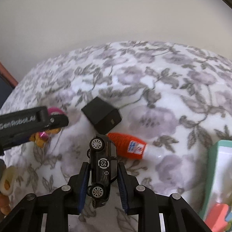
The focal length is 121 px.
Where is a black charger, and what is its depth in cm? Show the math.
Location: (102, 118)
Edges: (91, 123), (112, 105)
Size in the image = sqrt((112 - 91)^2 + (123 - 105)^2) = 28 px
Physical size: about 3.9 cm
Depth = focal length * physical size / size in the image = 121 * 3.9 / 28 = 16.9 cm
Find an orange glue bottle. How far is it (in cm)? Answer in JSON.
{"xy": [127, 146], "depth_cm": 14.2}
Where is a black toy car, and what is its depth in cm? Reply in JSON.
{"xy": [102, 168], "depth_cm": 10.6}
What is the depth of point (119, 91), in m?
0.209
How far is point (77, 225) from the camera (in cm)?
13.2
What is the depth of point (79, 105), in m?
0.234
